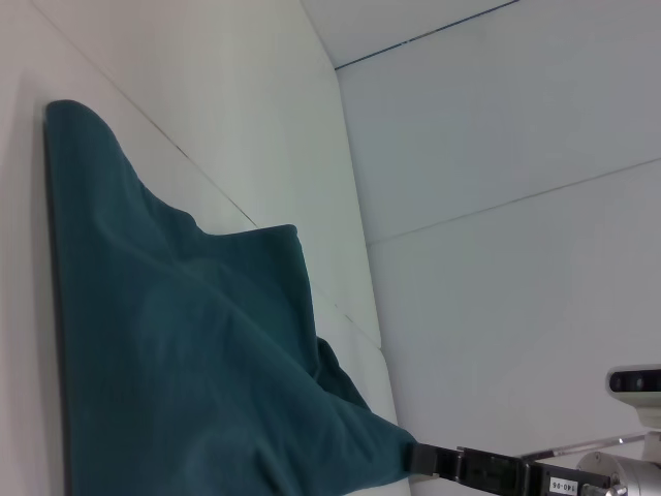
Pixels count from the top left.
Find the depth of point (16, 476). Its depth is about 25.3 cm.
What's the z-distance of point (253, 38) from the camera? Around 75.7 cm.
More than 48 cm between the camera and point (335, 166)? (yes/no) yes
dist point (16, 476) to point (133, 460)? ~5.7 cm
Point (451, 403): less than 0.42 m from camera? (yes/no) no
